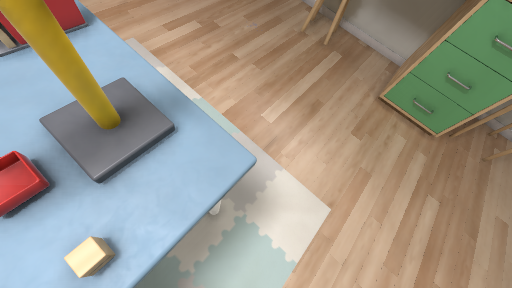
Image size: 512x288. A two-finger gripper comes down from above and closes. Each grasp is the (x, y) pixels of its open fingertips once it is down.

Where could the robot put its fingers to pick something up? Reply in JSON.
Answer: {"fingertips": [[75, 239], [112, 276]]}

